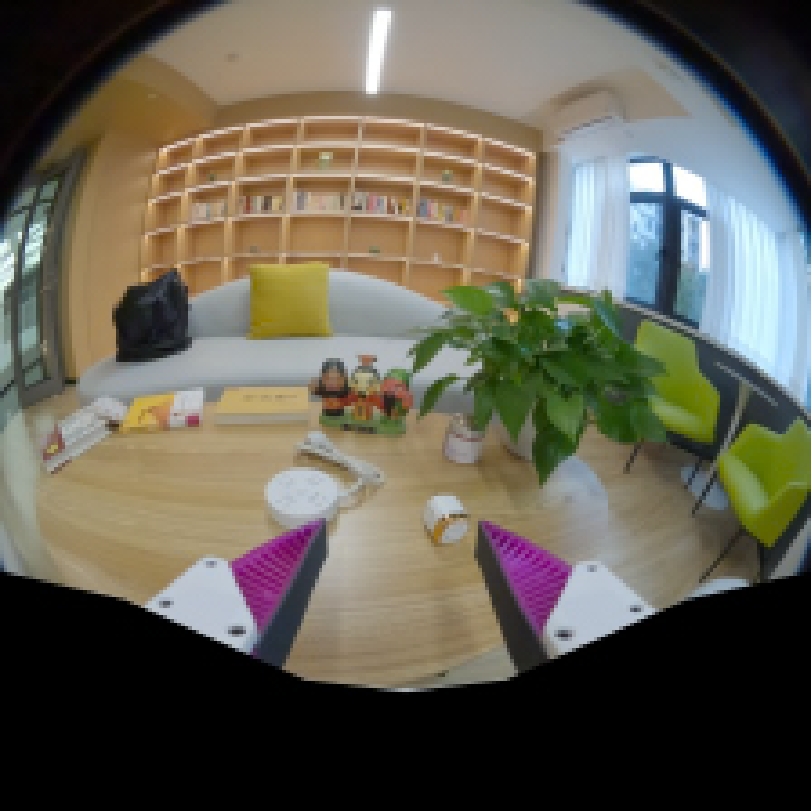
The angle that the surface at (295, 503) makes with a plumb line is 89 deg.
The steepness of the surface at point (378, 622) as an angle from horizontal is 0 deg.
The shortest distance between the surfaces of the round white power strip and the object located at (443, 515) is 112mm.
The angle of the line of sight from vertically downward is 65 deg.
